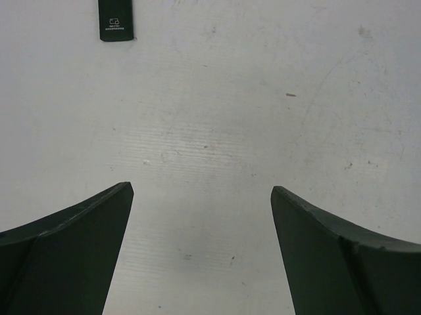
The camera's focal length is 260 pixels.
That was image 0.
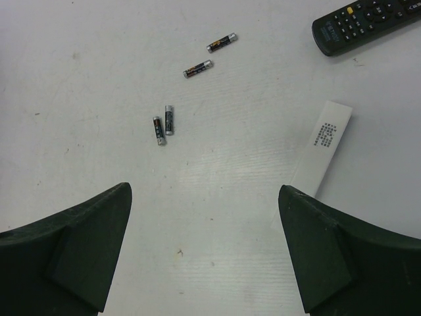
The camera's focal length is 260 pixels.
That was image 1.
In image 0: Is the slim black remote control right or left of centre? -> left
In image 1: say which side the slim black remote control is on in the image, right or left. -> right
